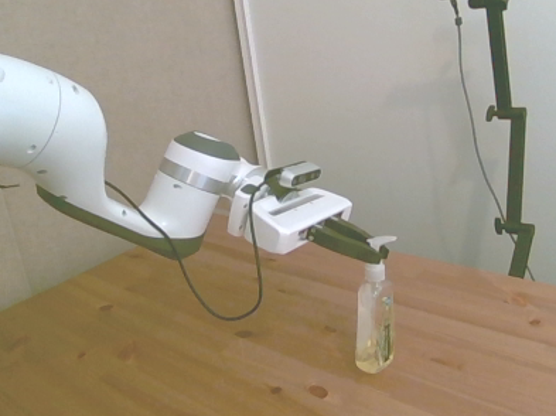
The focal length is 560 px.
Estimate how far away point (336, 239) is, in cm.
75.7
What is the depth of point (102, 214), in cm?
67.2
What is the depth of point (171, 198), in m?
0.753
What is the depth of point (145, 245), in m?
0.736
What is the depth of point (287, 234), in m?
0.718
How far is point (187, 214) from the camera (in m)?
0.756
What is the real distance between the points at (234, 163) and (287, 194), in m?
0.089
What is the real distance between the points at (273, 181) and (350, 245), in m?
0.144
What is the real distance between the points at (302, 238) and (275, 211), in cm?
5.2
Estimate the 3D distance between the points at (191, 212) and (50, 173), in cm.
20.8
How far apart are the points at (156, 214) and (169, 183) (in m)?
0.045
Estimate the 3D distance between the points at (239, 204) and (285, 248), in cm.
8.8
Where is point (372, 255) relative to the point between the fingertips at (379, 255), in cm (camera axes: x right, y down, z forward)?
-1.1, -0.2, -1.2
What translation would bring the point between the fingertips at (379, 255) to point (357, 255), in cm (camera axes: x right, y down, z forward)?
-3.1, -0.1, -0.3
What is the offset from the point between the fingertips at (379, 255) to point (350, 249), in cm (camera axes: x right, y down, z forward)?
-4.0, -0.8, -0.1
